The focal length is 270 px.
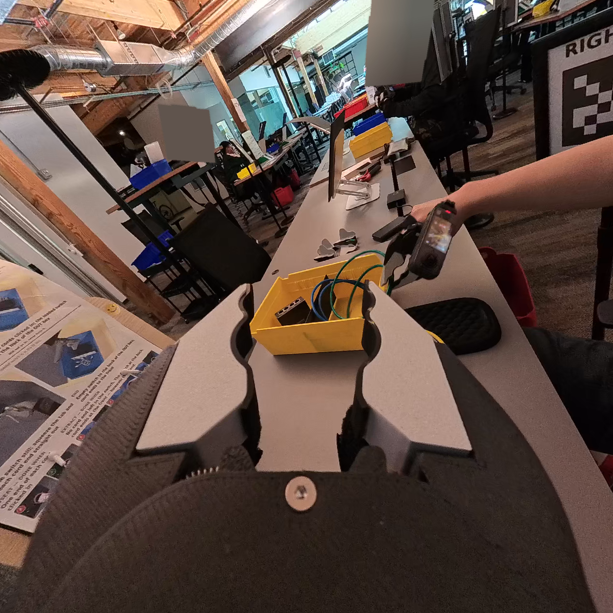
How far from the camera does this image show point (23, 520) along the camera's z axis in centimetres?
32.6

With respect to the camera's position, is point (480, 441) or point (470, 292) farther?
point (470, 292)

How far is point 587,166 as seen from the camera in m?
0.33

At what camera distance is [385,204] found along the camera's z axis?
115.4 cm

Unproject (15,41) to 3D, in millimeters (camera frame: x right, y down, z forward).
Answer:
(-3657, -3349, 3430)

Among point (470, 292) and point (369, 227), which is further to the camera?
point (369, 227)

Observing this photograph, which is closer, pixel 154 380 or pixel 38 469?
pixel 154 380

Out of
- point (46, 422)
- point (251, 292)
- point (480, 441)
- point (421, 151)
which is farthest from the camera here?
point (421, 151)

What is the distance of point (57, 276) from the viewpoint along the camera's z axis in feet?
11.12

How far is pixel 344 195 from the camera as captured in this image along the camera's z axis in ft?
4.88

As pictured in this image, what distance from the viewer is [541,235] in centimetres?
152.0

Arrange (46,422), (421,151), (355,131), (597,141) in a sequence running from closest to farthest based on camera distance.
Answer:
(597,141) → (46,422) → (421,151) → (355,131)

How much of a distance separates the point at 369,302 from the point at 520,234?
2004mm

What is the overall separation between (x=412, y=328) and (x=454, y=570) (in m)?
0.07

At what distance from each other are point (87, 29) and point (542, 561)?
6456mm

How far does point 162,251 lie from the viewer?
200.2 centimetres

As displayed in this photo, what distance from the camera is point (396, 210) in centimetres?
106.2

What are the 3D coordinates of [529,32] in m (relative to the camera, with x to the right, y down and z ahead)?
(3.013, -3.689, 3.557)

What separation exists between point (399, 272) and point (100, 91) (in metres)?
6.38

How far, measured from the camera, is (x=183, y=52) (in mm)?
4848

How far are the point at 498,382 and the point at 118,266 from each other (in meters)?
3.28

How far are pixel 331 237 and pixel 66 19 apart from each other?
539.1 centimetres

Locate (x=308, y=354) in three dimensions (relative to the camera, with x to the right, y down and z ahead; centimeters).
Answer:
(0.7, 11.0, 61.5)
